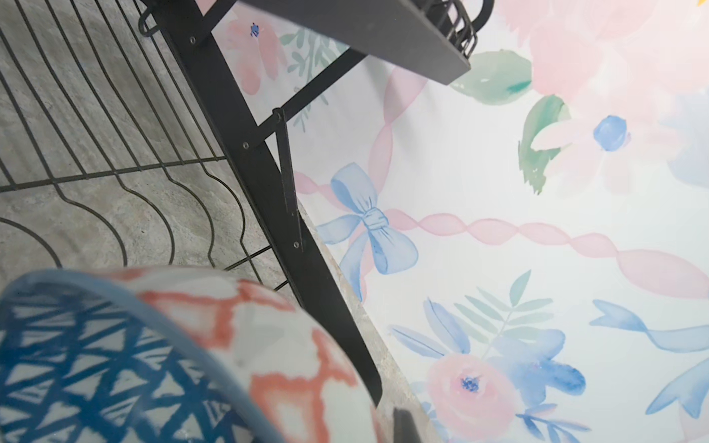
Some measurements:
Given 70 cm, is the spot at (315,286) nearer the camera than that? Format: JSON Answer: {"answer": true}
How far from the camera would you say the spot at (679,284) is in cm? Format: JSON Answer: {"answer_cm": 32}
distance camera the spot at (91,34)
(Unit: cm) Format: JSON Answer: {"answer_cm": 29}
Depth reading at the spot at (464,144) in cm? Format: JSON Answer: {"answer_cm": 35}
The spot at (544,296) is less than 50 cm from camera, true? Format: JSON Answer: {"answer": true}
